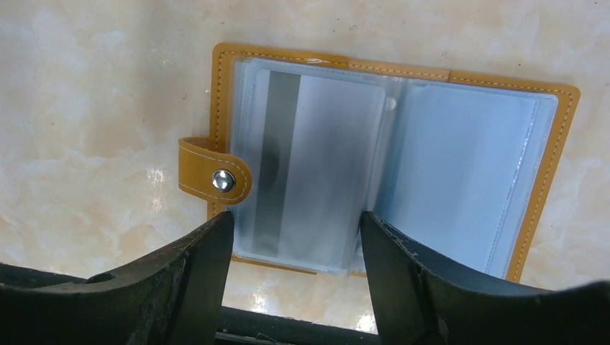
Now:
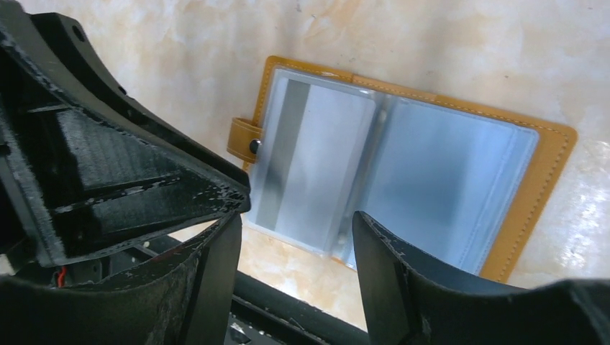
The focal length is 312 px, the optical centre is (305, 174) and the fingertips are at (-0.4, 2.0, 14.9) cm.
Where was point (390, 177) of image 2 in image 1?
[411, 177]
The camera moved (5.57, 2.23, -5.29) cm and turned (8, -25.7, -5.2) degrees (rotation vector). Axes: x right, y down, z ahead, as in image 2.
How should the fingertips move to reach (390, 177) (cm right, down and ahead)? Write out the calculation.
Match in image 1: (411, 177)
Lens distortion: small
Without the rotation = (411, 177) rotated by (-8, 25.7, 5.2) degrees = (612, 251)
Parallax in x = 612 - 390 = 222 px
Pixels from centre = 612 - 305 = 307 px
Depth = (focal length · move right - pixels from centre · move ahead) / parallax = (312 · 5.57 - 307 · (-5.29)) / 222 = (1737.84 - (-1624.03)) / 222 = 3361.87 / 222 = 15.1 cm
Right of the camera = (x - centre x) · depth / focal length = (390 - 305) · 15.1 / 312 = 4.1 cm
Down from the camera = (y - centre y) · depth / focal length = (177 - 174) · 15.1 / 312 = 0.1 cm
From the fingertips = (right, down, depth) - fingertips = (4.1, 0.1, 15.1) - (-0.4, 2.0, 14.9) = (4.5, -1.9, 0.2) cm
Is that point where the fingertips would close? no
